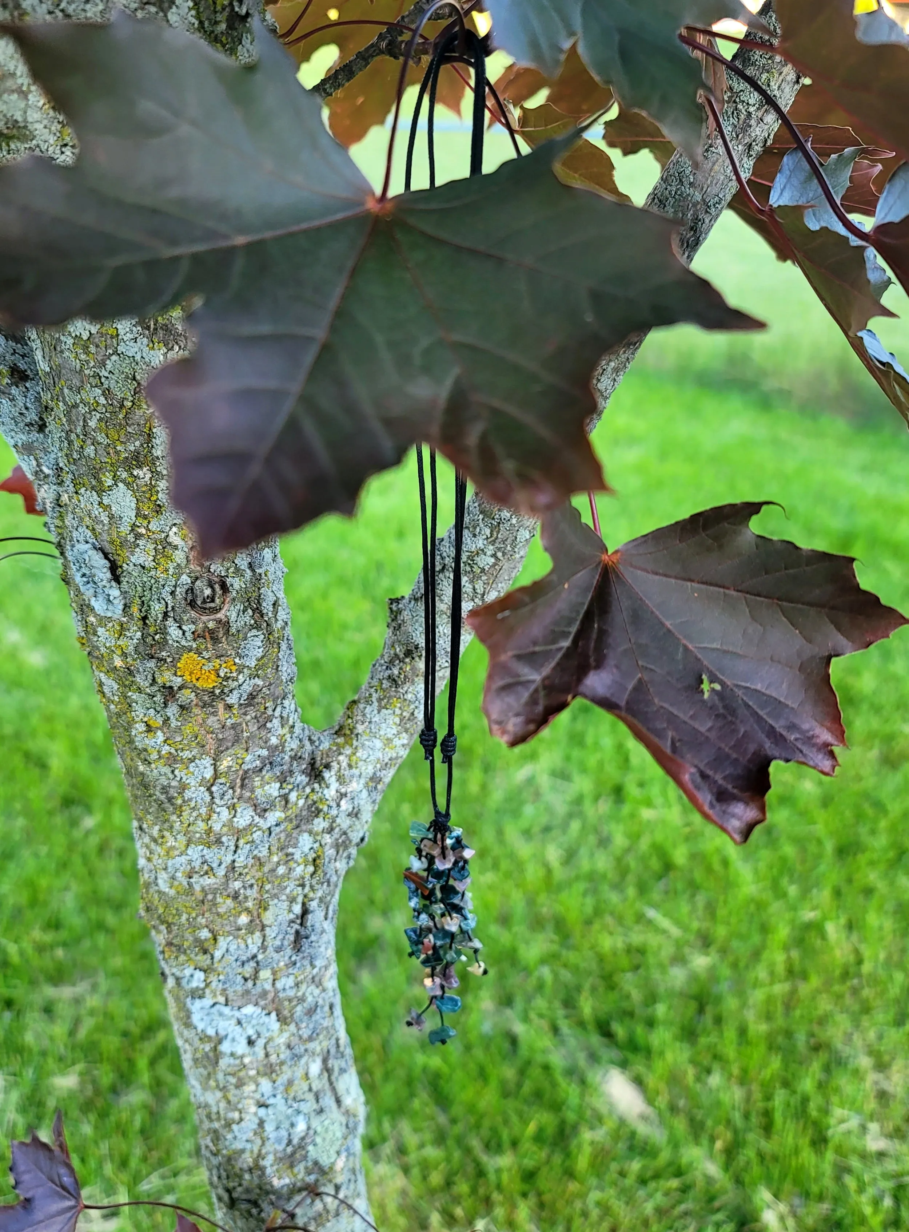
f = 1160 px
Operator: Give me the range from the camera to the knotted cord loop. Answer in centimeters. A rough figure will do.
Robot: 40
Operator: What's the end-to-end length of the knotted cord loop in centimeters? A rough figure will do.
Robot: 35
